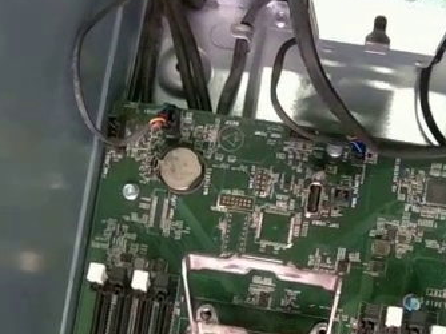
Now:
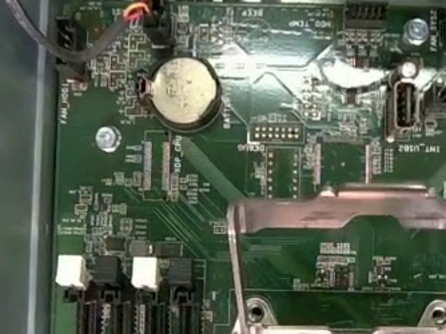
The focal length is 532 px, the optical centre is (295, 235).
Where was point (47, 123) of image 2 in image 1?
[94, 175]
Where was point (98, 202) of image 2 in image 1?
[118, 230]
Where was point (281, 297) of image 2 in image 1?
[224, 306]
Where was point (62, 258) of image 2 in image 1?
[91, 264]
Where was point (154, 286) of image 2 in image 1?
[144, 289]
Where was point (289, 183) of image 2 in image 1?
[239, 235]
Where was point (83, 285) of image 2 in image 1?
[102, 282]
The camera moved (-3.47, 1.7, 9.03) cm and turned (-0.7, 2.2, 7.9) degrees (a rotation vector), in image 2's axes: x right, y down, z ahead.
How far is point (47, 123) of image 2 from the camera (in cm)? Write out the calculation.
Same point in image 1: (94, 175)
Lens distortion: small
Corrected for the turn = (94, 175) rotated by (0.7, -2.2, -7.9) degrees = (63, 198)
Parallax in y = 198 - 123 = 75 px
Pixels from centre = 198 - 235 = -37 px
Depth = (focal length × move down - pixels from centre × move ahead) / parallax = (532 × 1.7 - (-37) × 9.03) / 75 = (904.4 - (-334.11)) / 75 = 1238.51 / 75 = 16.5 cm
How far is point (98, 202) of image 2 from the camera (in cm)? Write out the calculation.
Same point in image 1: (118, 230)
Lens distortion: small
Corrected for the turn = (118, 230) rotated by (0.7, -2.2, -7.9) degrees = (96, 250)
Parallax in y = 250 - 202 = 48 px
Pixels from centre = 250 - 235 = 15 px
Depth = (focal length × move down - pixels from centre × move ahead) / parallax = (532 × 1.7 - 15 × 9.03) / 48 = (904.4 - 135.45) / 48 = 768.95 / 48 = 16.0 cm
